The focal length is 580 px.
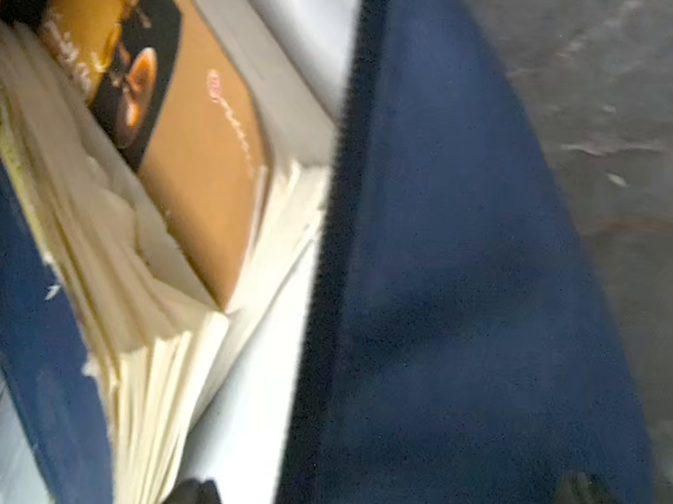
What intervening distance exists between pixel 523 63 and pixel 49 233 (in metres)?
0.138

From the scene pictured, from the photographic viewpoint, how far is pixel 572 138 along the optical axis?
0.144m

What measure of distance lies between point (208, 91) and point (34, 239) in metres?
0.078

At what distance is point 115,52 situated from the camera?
0.165 m

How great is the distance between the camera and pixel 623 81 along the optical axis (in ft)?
0.444

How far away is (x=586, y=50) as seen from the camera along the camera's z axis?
0.141m

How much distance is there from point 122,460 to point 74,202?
2.57 inches

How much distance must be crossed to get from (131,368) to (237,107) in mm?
65

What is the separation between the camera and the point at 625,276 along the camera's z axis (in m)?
0.138

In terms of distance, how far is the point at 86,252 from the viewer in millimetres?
159

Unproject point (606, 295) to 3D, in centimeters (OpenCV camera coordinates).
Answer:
(6.8, 1.0, 14.1)

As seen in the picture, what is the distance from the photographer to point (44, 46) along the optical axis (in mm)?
192

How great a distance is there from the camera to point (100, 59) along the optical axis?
0.561 feet

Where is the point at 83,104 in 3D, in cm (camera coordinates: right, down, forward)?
(-7.6, -4.3, 17.9)

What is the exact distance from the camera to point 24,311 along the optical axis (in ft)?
0.667

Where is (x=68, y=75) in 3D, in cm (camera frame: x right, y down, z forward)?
(-8.3, -5.3, 18.4)

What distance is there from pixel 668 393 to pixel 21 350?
199mm

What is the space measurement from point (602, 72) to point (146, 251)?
12.5cm
